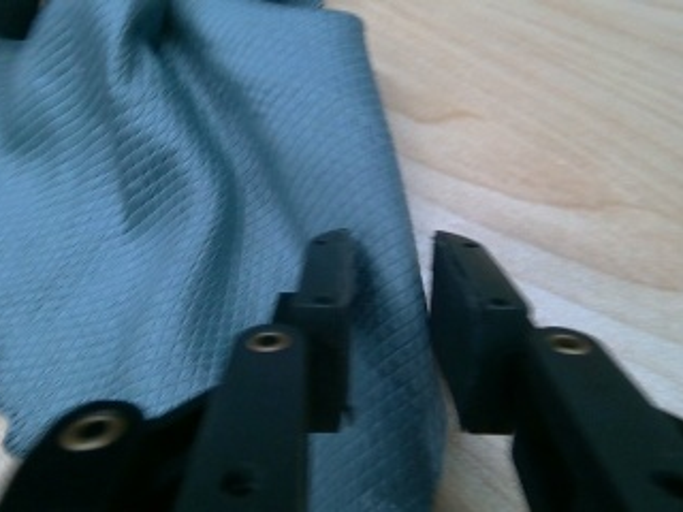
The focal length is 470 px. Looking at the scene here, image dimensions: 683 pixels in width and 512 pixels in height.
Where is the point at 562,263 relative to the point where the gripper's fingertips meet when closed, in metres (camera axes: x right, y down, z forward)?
(0.046, -0.005, 0.007)

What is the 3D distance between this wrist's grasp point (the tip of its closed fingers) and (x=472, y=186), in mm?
43

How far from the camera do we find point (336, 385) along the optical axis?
7.2 cm

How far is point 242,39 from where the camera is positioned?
0.404 ft

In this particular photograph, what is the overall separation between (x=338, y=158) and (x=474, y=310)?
1.94 inches

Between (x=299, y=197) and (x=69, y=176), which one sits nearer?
(x=299, y=197)

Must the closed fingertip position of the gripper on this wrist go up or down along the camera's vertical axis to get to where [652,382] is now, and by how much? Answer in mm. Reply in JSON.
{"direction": "down", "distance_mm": 23}

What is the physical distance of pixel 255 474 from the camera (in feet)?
0.159

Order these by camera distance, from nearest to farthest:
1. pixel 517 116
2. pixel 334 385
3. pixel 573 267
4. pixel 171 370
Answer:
1. pixel 334 385
2. pixel 171 370
3. pixel 573 267
4. pixel 517 116

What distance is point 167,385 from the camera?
0.312 feet

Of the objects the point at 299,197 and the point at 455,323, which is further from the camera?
the point at 299,197

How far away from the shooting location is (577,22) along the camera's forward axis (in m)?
0.162

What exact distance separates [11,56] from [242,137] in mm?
105

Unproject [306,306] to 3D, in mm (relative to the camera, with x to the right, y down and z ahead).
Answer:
(-5, 8, 71)

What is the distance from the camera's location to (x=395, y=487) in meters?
0.082

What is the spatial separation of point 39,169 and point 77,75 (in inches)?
1.14

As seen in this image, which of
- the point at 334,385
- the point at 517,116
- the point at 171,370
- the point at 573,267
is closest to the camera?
the point at 334,385

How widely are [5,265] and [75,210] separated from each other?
0.84 inches

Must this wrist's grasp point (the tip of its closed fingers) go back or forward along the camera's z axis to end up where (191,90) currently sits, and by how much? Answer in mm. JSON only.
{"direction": "forward", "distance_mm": 21}

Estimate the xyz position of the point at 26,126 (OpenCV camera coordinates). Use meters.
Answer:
(-0.092, -0.038, 0.137)

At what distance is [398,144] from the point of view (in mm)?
143

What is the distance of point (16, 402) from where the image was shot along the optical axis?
100mm

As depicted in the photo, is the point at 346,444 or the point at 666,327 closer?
the point at 346,444

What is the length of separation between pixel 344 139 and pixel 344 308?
0.048m

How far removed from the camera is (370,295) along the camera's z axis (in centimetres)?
9.3

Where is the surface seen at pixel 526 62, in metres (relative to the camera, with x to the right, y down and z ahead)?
(0.063, -0.066, 0.155)

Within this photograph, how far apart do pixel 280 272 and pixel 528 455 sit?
0.199 feet
